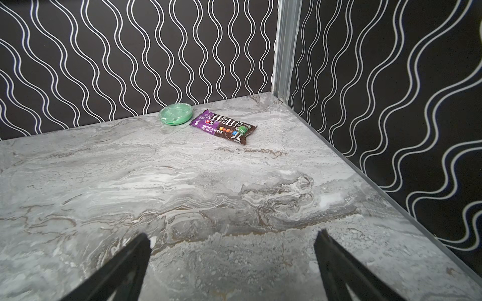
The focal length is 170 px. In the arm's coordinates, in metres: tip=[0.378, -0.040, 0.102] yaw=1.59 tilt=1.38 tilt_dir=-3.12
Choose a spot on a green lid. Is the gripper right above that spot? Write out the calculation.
Green lid: pixel (176, 114)
Where the gripper would land: (236, 293)
Offset right in the image ≈ -0.120 m
Offset up in the image ≈ 0.286 m
Image right, in the arm's axes = (cos(yaw), sin(yaw)) = (cos(1.59), sin(1.59)) = (-0.019, 1.000)
Image up, in the arm's axes = (-sin(yaw), cos(yaw)) = (-1.000, -0.019)
Move = offset right * image right + offset up * image up = -0.120 * (-0.019, 1.000) + 0.286 * (-1.000, -0.019) = (-0.284, -0.125) m
Goal = tip + move = (0.378, -0.040) + (-0.284, -0.125) = (0.094, -0.165) m
Distance to move = sqrt((-0.284)^2 + (-0.125)^2) = 0.310 m
Lined up (within 0.02 m)? 0.310 >= 0.02, so no
